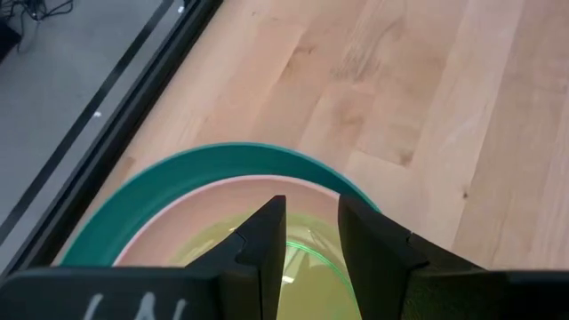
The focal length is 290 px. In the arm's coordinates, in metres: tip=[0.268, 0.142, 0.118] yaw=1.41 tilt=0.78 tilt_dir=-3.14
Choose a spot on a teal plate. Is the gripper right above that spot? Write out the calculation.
Teal plate: at (204, 164)
Going straight down, the gripper lands at: (323, 243)
Offset right in the picture: about -0.088 m
Offset up in the picture: about 0.062 m
Picture right, in the arm's axes = (cos(yaw), sin(yaw)) = (cos(1.41), sin(1.41)) = (0.160, 0.987)
Picture up, in the arm's axes = (-sin(yaw), cos(yaw)) = (-0.987, 0.160)
Move = offset right * picture right + offset up * picture up = -0.088 * (0.160, 0.987) + 0.062 * (-0.987, 0.160) = (-0.075, -0.077) m
Goal = tip + move = (0.268, 0.142) + (-0.075, -0.077) = (0.193, 0.065) m
Distance to move = sqrt((-0.075)^2 + (-0.077)^2) = 0.107 m
Lined up (within 0.02 m)? 0.107 >= 0.02, so no
